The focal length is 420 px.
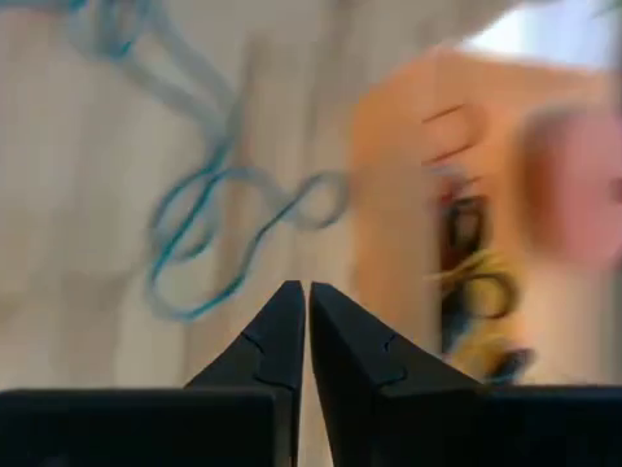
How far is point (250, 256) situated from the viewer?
0.23 meters

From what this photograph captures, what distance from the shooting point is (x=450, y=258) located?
301 mm

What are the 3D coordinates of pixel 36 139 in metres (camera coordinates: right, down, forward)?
(-0.119, -0.041, 0.173)

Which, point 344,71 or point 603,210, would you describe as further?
point 603,210

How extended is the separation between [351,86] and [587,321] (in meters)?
0.33

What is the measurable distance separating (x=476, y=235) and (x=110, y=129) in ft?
0.80

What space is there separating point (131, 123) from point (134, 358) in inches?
4.45

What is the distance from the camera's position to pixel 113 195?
0.19 meters

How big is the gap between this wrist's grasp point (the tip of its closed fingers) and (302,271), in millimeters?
140

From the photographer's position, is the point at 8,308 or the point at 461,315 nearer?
the point at 8,308

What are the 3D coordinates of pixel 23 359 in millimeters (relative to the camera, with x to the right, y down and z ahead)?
(-125, 55, 173)

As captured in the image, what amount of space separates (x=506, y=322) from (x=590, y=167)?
13.2 centimetres

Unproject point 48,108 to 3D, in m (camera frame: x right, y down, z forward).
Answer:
(-0.115, -0.055, 0.175)

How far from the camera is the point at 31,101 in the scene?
0.17 metres

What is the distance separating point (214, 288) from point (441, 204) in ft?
0.57

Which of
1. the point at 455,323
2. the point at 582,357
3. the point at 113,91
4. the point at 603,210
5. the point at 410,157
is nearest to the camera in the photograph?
the point at 113,91

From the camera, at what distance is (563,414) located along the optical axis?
0.121 ft

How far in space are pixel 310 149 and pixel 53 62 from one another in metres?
0.14

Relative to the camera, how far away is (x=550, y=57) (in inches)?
14.92

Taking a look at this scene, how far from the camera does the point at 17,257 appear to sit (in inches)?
6.70

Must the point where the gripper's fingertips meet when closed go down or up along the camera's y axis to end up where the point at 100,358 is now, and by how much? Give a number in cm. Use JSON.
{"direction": "down", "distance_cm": 4.1}

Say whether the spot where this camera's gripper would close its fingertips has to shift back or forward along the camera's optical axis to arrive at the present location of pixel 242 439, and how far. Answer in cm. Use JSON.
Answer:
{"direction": "back", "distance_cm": 7.6}

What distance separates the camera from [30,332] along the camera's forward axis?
174 millimetres

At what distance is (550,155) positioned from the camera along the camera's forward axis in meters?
0.34

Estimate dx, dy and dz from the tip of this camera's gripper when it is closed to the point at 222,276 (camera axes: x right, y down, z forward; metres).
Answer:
(-0.048, 0.005, 0.112)

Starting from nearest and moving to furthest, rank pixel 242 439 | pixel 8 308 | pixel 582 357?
pixel 242 439, pixel 8 308, pixel 582 357

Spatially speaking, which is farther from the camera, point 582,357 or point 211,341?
point 582,357
